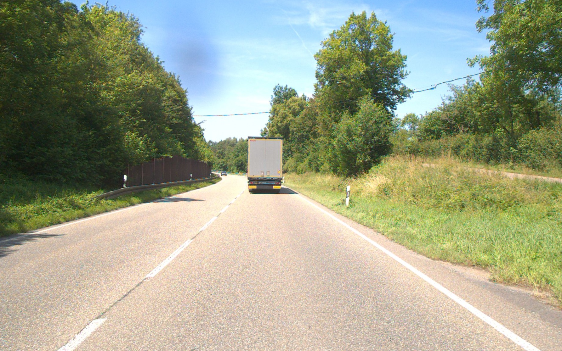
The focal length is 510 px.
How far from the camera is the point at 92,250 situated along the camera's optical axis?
9872mm

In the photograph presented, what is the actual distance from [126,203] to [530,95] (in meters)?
35.1

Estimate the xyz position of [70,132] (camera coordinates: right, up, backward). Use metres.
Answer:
(-10.44, 2.01, -25.23)

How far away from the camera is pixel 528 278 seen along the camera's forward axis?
7313 millimetres

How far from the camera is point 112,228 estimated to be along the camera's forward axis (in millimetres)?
13886

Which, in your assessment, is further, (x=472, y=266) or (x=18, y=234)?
(x=18, y=234)

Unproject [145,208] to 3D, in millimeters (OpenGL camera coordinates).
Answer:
(-5689, -1322, -21454)

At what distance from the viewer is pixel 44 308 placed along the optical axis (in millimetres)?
5734

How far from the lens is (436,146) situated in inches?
1940

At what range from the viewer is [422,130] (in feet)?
181

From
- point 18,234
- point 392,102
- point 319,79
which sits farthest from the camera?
point 392,102

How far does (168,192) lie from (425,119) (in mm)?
32000

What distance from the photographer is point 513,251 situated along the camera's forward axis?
8.35 metres

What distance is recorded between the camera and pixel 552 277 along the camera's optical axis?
23.2 feet

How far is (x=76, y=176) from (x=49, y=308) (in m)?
21.0

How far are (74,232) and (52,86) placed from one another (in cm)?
1289

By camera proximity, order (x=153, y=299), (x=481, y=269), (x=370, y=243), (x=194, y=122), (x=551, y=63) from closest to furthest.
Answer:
(x=153, y=299)
(x=481, y=269)
(x=370, y=243)
(x=551, y=63)
(x=194, y=122)

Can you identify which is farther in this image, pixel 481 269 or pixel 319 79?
pixel 319 79

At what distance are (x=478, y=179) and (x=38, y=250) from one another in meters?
15.8

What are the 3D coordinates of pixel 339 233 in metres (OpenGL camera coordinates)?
(1.48, -1.39, -12.80)

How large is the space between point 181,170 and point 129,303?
50655 mm

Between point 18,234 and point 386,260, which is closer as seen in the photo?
point 386,260

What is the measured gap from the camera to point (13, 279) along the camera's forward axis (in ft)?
23.4
